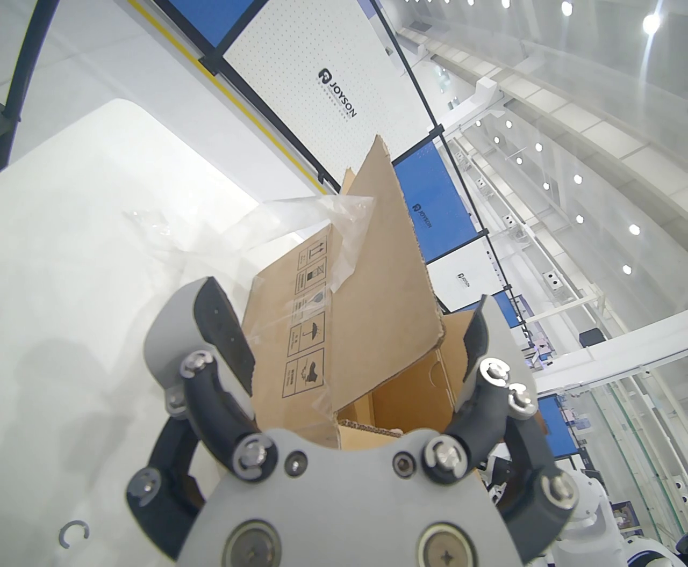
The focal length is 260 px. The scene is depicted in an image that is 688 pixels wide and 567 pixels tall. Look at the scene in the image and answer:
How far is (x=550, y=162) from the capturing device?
16.890ft

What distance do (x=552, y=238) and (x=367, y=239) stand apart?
7.367 m

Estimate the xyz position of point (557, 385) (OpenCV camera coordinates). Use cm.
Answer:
(376.7, 185.6, 448.1)

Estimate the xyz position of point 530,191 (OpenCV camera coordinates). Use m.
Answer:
(4.318, -2.202, 5.974)

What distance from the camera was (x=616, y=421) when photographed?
4444mm

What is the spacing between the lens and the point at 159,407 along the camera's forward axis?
231 mm

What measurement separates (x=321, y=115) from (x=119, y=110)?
2.048 meters

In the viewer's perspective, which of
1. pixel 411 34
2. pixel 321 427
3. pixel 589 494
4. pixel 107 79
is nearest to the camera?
pixel 321 427

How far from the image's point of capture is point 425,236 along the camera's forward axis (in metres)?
3.039

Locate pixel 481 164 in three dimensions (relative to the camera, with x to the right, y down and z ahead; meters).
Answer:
(3.198, -2.929, 6.153)

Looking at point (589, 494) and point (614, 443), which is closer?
point (589, 494)

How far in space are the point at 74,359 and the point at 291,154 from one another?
2.341m

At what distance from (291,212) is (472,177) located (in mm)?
7040

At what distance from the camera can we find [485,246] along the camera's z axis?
3.178 m

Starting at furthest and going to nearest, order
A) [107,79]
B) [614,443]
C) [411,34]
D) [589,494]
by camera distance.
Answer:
[411,34], [614,443], [107,79], [589,494]

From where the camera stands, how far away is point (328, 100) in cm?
196.1

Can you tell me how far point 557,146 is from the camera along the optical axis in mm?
4772

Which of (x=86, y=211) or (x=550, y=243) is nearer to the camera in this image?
(x=86, y=211)

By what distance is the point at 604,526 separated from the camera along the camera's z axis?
333 millimetres

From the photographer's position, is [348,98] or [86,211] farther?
[348,98]

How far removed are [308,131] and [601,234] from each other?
19.777ft

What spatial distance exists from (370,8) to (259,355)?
7.703ft

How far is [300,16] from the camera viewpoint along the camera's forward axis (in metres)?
1.574
